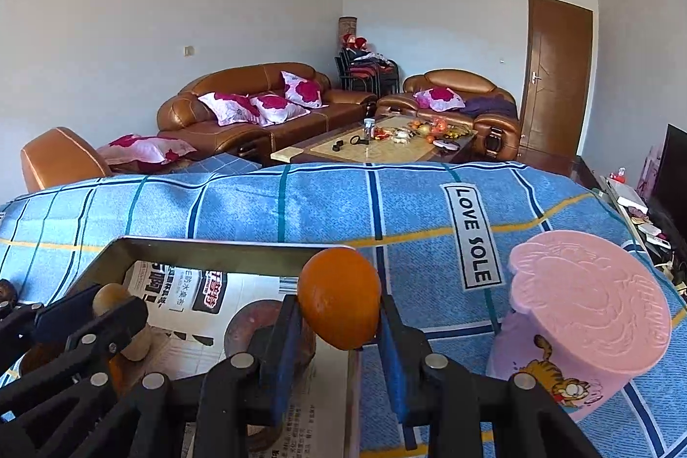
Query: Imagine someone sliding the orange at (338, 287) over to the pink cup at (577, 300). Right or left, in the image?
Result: Right
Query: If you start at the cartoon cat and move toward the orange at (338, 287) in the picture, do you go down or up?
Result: Up
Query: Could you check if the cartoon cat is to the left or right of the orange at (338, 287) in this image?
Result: Right
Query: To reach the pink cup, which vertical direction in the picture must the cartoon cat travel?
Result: Up
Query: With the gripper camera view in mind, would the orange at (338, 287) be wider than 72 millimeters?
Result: Nope
